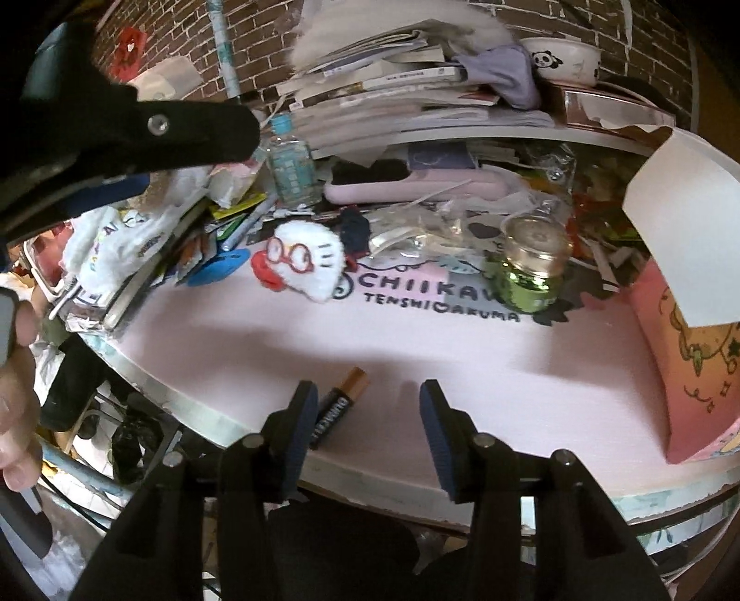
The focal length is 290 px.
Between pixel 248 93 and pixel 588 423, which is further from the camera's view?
pixel 248 93

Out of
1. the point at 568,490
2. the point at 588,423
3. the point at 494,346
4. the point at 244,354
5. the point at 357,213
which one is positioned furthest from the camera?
the point at 357,213

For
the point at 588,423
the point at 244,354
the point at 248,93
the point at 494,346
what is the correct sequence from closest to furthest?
1. the point at 588,423
2. the point at 494,346
3. the point at 244,354
4. the point at 248,93

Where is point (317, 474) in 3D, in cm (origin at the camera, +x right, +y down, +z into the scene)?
(-2.6, 7.8, 12.0)

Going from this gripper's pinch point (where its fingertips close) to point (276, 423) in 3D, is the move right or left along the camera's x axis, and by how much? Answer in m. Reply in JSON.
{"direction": "left", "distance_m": 0.033}

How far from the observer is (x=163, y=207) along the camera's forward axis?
215mm

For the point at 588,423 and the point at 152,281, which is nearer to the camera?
the point at 588,423

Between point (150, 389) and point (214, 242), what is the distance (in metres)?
0.172

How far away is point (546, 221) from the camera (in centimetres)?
14.9

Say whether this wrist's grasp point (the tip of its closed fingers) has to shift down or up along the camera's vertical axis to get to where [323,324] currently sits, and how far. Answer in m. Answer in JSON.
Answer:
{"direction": "up", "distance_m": 0.029}

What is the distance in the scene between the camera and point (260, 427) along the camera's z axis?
140 mm

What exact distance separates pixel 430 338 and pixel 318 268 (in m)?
0.083

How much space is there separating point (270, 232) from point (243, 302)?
10.2 cm

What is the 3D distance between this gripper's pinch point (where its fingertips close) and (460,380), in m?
0.050

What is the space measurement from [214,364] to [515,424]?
0.189 m

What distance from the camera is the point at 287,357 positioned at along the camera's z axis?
170 millimetres

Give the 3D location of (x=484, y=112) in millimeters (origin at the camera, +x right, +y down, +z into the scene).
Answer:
(117, -207, 220)

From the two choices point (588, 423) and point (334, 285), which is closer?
point (588, 423)

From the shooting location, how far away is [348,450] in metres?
0.127

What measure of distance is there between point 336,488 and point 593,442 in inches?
5.24

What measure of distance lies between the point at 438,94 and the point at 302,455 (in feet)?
1.165

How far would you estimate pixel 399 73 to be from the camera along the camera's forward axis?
0.823 ft

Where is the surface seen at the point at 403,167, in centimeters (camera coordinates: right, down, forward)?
(3.5, -15.0, 26.3)

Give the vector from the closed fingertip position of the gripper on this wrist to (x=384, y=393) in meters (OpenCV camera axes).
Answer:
(0.006, 0.006, 0.016)

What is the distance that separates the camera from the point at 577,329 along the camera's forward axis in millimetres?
148

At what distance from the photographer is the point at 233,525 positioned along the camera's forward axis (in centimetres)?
4.4

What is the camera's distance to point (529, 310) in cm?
16.0
